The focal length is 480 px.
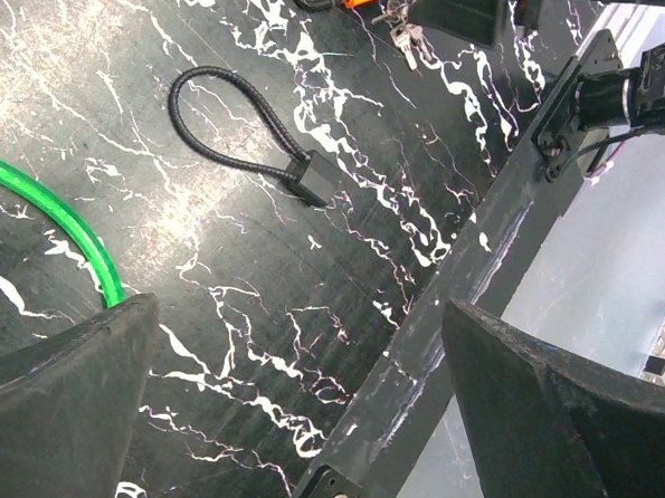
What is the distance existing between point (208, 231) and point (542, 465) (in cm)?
28.4

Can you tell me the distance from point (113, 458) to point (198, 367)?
0.238 m

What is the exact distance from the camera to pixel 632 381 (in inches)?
3.36

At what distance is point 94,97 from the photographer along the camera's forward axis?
28.6 cm

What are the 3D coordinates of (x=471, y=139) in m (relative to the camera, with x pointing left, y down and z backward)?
(-0.138, -0.111, -0.493)

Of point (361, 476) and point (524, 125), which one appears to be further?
point (524, 125)

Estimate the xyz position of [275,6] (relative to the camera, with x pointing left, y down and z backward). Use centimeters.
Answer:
(4.2, -17.8, -35.0)

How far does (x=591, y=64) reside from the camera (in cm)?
59.7

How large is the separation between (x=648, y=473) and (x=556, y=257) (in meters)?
0.596

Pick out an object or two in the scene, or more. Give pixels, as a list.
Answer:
- hoop (8, 184)

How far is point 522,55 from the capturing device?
527 mm

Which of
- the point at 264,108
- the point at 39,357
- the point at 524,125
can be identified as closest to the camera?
the point at 39,357

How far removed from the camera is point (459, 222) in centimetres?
49.8

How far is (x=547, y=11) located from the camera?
0.544 m

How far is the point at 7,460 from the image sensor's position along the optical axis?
73 millimetres

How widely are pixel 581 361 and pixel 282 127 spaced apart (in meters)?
0.299

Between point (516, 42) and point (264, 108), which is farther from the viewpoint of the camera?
point (516, 42)

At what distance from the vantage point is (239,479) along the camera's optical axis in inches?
14.90
